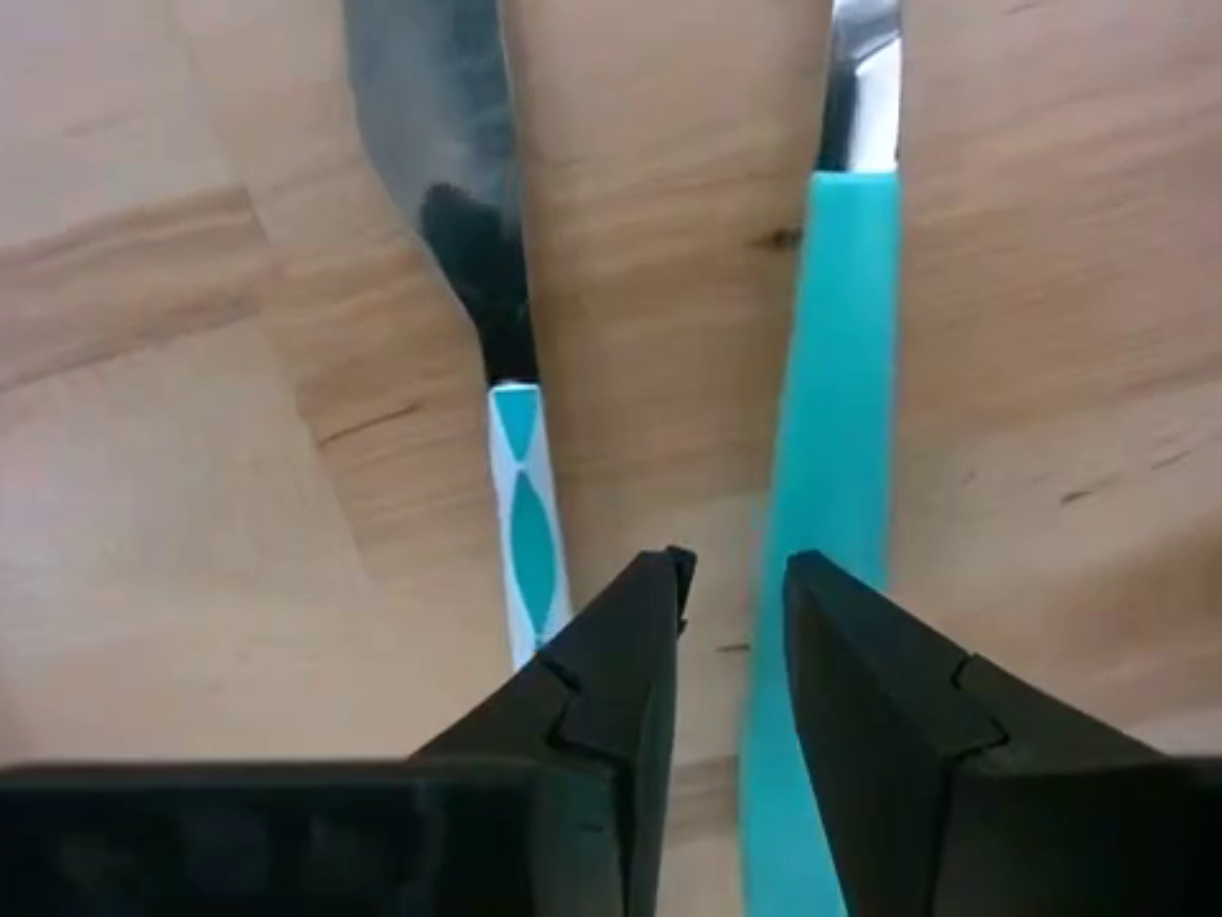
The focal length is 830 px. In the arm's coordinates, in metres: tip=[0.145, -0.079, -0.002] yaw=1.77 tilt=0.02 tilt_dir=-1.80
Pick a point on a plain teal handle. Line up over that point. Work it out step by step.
Plain teal handle: pixel (836, 421)
Where the gripper would land: (748, 554)
Error right in the image ≈ 0.009 m
Error up in the image ≈ 0.024 m
Image right, in the arm's axes = (cos(yaw), sin(yaw)) = (cos(1.77), sin(1.77)) = (-0.198, 0.980)
Image up, in the arm's axes = (-sin(yaw), cos(yaw)) = (-0.980, -0.198)
Move = error right · image right + error up · image up = 0.009 · (-0.198, 0.980) + 0.024 · (-0.980, -0.198) = (-0.025, 0.004) m
Target = tip + move = (0.145, -0.079) + (-0.025, 0.004) = (0.120, -0.075) m
Distance to move = √((-0.025)² + 0.004²) = 0.025 m
Lined up to begin with (within 0.02 m)? 0.025 ≥ 0.02, so no
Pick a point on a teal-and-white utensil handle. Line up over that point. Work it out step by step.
Teal-and-white utensil handle: pixel (518, 444)
Where the gripper would land: (748, 554)
Error right in the image ≈ -0.032 m
Error up in the image ≈ 0.020 m
Image right, in the arm's axes = (cos(yaw), sin(yaw)) = (cos(1.77), sin(1.77)) = (-0.198, 0.980)
Image up, in the arm's axes = (-sin(yaw), cos(yaw)) = (-0.980, -0.198)
Move = error right · image right + error up · image up = -0.032 · (-0.198, 0.980) + 0.020 · (-0.980, -0.198) = (-0.013, -0.035) m
Target = tip + move = (0.145, -0.079) + (-0.013, -0.035) = (0.132, -0.114) m
Distance to move = √((-0.013)² + (-0.035)²) = 0.037 m
Lined up to begin with (within 0.02 m)? 0.037 ≥ 0.02, so no
